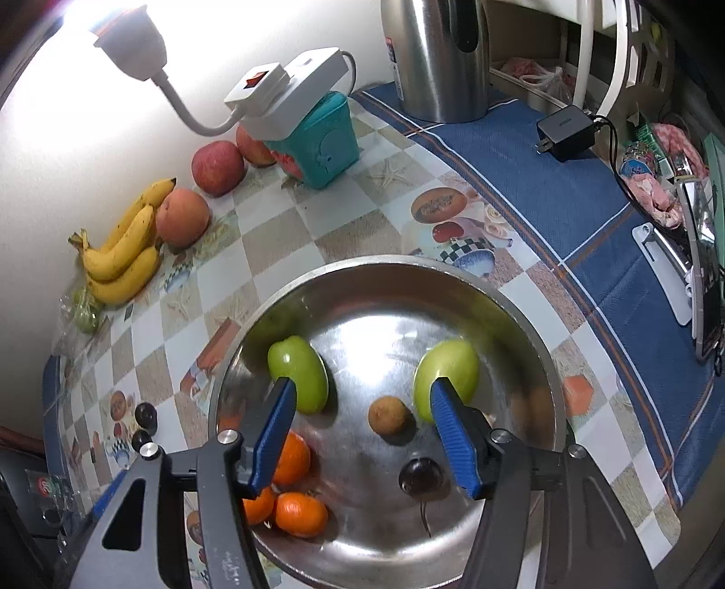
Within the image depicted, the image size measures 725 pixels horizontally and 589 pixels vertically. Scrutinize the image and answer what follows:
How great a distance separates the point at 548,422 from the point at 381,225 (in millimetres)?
197

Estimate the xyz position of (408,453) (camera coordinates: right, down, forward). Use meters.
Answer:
(0.031, 0.093, 0.163)

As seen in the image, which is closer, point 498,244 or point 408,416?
point 408,416

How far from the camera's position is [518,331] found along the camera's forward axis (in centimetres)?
14.6

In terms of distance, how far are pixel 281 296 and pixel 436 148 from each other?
0.23 meters

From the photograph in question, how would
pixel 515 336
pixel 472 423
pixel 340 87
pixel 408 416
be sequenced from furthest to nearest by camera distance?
1. pixel 340 87
2. pixel 408 416
3. pixel 515 336
4. pixel 472 423

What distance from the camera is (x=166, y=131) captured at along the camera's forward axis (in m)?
0.26

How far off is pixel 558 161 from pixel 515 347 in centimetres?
23.9

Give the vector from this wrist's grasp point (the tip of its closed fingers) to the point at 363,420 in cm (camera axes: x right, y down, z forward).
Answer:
(0.0, 3.7, 4.9)

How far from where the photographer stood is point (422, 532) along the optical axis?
13.9cm

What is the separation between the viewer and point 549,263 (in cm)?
18.4

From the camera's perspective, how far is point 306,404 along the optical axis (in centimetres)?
16.6

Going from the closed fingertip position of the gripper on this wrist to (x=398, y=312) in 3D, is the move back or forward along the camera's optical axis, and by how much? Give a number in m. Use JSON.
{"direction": "forward", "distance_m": 0.067}

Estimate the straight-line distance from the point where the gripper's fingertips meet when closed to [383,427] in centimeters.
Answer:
4.2

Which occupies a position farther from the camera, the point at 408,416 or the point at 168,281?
the point at 168,281

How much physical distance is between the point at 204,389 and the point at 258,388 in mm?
68

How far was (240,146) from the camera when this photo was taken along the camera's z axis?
281 millimetres

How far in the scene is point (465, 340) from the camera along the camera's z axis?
0.586 feet

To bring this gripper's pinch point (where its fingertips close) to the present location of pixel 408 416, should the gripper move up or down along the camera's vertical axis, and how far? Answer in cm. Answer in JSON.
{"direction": "down", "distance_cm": 3.3}

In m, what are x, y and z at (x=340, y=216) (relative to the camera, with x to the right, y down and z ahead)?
(-0.019, -0.088, 0.246)

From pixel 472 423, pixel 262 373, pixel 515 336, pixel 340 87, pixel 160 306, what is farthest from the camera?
pixel 340 87

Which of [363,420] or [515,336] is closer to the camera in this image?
[515,336]

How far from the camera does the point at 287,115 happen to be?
173 millimetres

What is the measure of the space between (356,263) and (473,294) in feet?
0.26

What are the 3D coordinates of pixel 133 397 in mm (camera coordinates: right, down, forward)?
(-270, 102, 236)

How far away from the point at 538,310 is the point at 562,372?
1.91 inches

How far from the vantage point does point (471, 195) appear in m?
0.22
